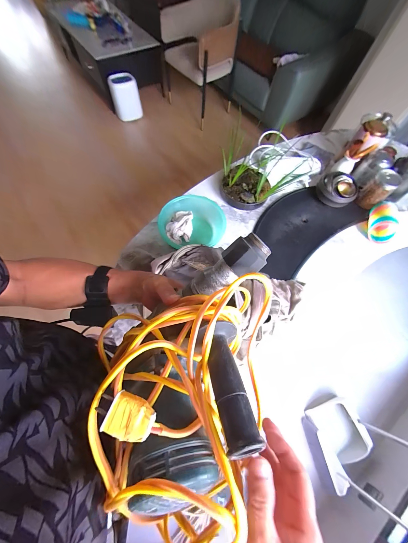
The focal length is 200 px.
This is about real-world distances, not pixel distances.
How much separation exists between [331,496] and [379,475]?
0.253 meters

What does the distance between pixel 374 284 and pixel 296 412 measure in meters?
1.028

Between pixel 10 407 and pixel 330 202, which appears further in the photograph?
pixel 330 202

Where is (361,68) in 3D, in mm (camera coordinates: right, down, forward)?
(1030, -1332, 1309)

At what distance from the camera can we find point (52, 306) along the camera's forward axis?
34.7cm

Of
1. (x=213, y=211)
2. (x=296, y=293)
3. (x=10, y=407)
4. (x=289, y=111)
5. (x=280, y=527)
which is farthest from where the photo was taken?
(x=289, y=111)

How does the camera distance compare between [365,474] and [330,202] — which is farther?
[365,474]

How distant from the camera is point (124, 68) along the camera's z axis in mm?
1487

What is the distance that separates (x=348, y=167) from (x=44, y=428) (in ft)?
3.654

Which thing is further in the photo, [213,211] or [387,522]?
[387,522]

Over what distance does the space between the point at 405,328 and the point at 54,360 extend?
6.024 ft

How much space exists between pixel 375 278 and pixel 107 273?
1.742 metres

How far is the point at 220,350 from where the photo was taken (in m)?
0.229

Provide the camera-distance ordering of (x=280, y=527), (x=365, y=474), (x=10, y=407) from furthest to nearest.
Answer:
(x=365, y=474) > (x=280, y=527) > (x=10, y=407)

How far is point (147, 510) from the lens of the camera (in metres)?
0.177

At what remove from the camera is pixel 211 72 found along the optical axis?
5.654ft

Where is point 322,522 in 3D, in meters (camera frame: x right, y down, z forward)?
(0.551, 1.171, 0.931)

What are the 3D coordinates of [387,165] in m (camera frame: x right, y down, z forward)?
(0.682, -0.396, 0.743)

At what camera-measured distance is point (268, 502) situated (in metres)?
0.187

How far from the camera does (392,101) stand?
4.223 ft

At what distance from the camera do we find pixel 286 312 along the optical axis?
575 mm

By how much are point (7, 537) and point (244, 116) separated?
7.230 feet

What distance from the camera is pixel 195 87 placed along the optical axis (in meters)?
1.597
